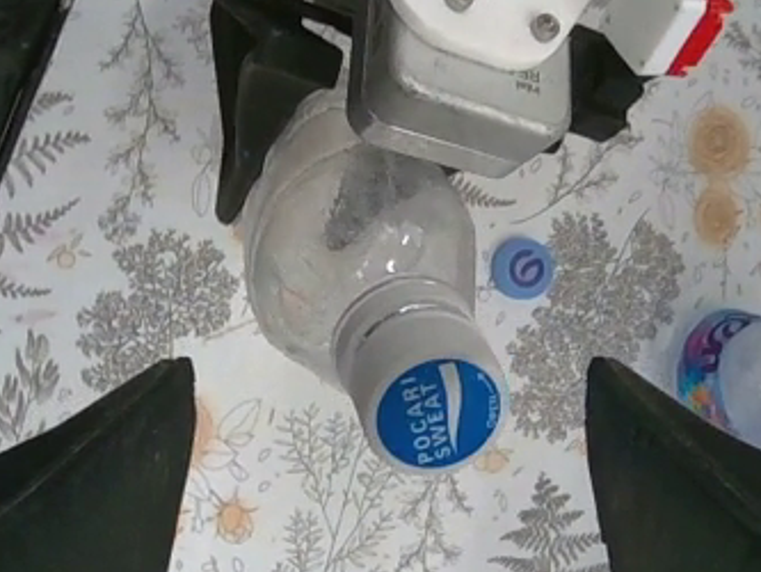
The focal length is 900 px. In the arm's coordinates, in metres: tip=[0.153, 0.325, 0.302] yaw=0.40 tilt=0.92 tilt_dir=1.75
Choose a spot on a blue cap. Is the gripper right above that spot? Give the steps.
Blue cap: at (524, 266)
Where the gripper would land: (354, 365)
Error right in the image ~ 0.146 m
Error up in the image ~ 0.023 m
Image right, in the arm's axes = (cos(yaw), sin(yaw)) = (cos(0.40), sin(0.40)) = (0.921, 0.389)
Image up, in the arm's axes = (-sin(yaw), cos(yaw)) = (-0.389, 0.921)
Move = error right * image right + error up * image up = 0.146 * (0.921, 0.389) + 0.023 * (-0.389, 0.921) = (0.126, 0.078) m
New position = tip + move = (0.153, 0.325) + (0.126, 0.078) = (0.279, 0.403) m
Length of the move = sqrt(0.126**2 + 0.078**2) = 0.148 m
Lined up (within 0.02 m)? 0.148 >= 0.02, so no
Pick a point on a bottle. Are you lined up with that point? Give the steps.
Bottle: at (357, 229)
Where the gripper would land: (354, 365)
Error right in the image ~ 0.006 m
Error up in the image ~ 0.028 m
Image right, in the arm's axes = (cos(yaw), sin(yaw)) = (cos(0.40), sin(0.40)) = (0.921, 0.389)
Image up, in the arm's axes = (-sin(yaw), cos(yaw)) = (-0.389, 0.921)
Move = error right * image right + error up * image up = 0.006 * (0.921, 0.389) + 0.028 * (-0.389, 0.921) = (-0.005, 0.028) m
New position = tip + move = (0.153, 0.325) + (-0.005, 0.028) = (0.148, 0.353) m
Length of the move = sqrt((-0.005)**2 + 0.028**2) = 0.028 m
Lined up (within 0.02 m)? 0.028 >= 0.02, so no
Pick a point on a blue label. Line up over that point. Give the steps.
Blue label: at (437, 412)
Where the gripper would land: (354, 365)
Error right in the image ~ 0.015 m
Error up in the image ~ -0.008 m
Image right, in the arm's axes = (cos(yaw), sin(yaw)) = (cos(0.40), sin(0.40)) = (0.921, 0.389)
Image up, in the arm's axes = (-sin(yaw), cos(yaw)) = (-0.389, 0.921)
Move = error right * image right + error up * image up = 0.015 * (0.921, 0.389) + (-0.008) * (-0.389, 0.921) = (0.017, -0.002) m
New position = tip + move = (0.153, 0.325) + (0.017, -0.002) = (0.170, 0.323) m
Length of the move = sqrt(0.017**2 + (-0.002)**2) = 0.017 m
Lined up before the move (within 0.02 m)? 0.017 < 0.02, so yes
